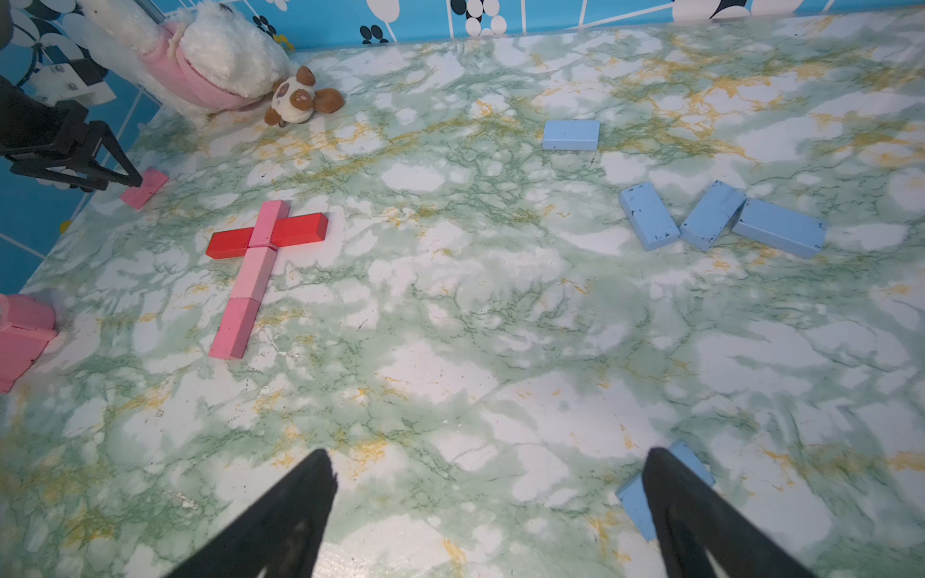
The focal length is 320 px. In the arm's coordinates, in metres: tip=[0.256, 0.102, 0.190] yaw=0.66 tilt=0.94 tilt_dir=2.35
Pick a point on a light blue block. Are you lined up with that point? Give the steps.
Light blue block: at (650, 217)
Going straight down, the gripper lands at: (518, 461)
Offset right in the image: about 0.132 m
Offset up in the image: about 0.190 m
Image right, in the arm's axes = (cos(yaw), sin(yaw)) = (cos(0.66), sin(0.66)) = (0.790, 0.613)
Image up, in the arm's axes = (-sin(yaw), cos(yaw)) = (-0.613, 0.790)
Move = offset right * image right + offset up * image up = 0.132 * (0.790, 0.613) + 0.190 * (-0.613, 0.790) = (-0.012, 0.231) m
Target = tip + move = (0.256, 0.102) + (-0.012, 0.231) = (0.244, 0.333) m
Length of the move = sqrt((-0.012)^2 + 0.231^2) = 0.231 m
Lined up (within 0.02 m)? 0.231 >= 0.02, so no
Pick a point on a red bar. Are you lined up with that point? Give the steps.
Red bar: at (300, 229)
Going straight down, the gripper lands at: (518, 461)
Offset right in the image: about -0.243 m
Offset up in the image: about 0.223 m
Image right, in the arm's axes = (cos(yaw), sin(yaw)) = (cos(0.66), sin(0.66)) = (0.790, 0.613)
Image up, in the arm's axes = (-sin(yaw), cos(yaw)) = (-0.613, 0.790)
Move = offset right * image right + offset up * image up = -0.243 * (0.790, 0.613) + 0.223 * (-0.613, 0.790) = (-0.329, 0.027) m
Target = tip + move = (0.256, 0.102) + (-0.329, 0.027) = (-0.073, 0.129) m
Length of the move = sqrt((-0.329)^2 + 0.027^2) = 0.330 m
Lined up (within 0.02 m)? 0.330 >= 0.02, so no
